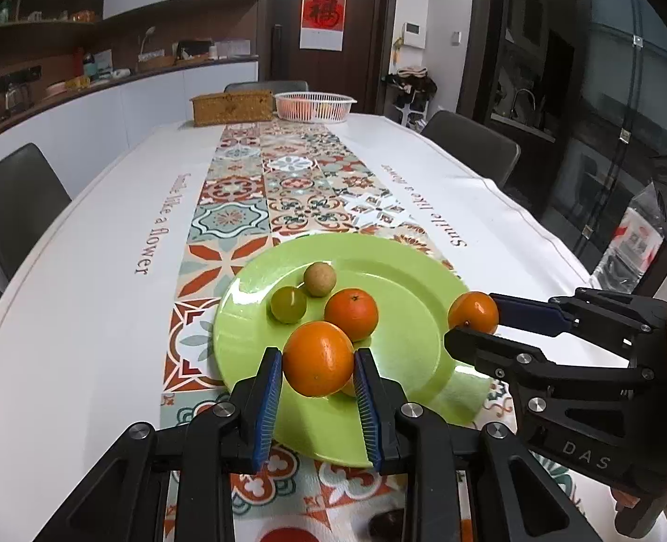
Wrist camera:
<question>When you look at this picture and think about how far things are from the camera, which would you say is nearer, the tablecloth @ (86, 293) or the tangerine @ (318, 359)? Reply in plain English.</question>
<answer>Looks like the tangerine.</answer>
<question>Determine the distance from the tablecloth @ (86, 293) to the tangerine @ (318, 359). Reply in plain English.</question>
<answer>Roughly 27.8 cm in a straight line.</answer>
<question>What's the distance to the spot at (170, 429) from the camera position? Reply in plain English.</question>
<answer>The camera is 6.6 cm from the spot at (170, 429).</answer>
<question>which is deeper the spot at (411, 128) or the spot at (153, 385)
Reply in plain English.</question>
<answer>That's the spot at (411, 128).</answer>
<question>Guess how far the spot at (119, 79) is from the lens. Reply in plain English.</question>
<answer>110.1 cm.</answer>
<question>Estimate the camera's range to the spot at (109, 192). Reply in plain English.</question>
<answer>That's 39.9 cm.</answer>
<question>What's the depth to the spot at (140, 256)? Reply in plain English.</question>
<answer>Depth: 27.2 cm.</answer>
